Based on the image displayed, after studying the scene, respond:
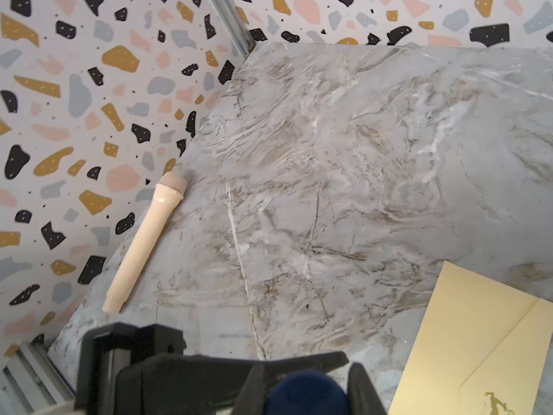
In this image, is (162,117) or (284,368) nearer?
(284,368)

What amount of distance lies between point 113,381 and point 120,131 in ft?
1.919

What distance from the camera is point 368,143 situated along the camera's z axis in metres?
0.466

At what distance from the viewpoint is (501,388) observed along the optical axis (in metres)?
0.269

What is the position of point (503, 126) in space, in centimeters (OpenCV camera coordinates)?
(30.8, -10.3, 38.3)

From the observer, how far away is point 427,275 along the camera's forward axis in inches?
13.54

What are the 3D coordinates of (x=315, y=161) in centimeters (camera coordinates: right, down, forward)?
(6.5, -7.0, 49.5)

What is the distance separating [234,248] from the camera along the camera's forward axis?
19.10 inches

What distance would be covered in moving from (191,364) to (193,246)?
41.2cm

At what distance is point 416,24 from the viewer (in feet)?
1.674

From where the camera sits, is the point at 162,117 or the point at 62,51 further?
the point at 162,117

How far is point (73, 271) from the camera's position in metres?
0.626

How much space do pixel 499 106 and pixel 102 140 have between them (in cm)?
66.8

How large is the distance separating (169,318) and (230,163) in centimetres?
26.2

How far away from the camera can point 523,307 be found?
288 millimetres

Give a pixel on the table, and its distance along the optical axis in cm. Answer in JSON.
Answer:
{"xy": [397, 148], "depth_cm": 43.9}

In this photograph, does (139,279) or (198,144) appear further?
(198,144)

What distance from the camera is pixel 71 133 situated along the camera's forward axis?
1.873ft
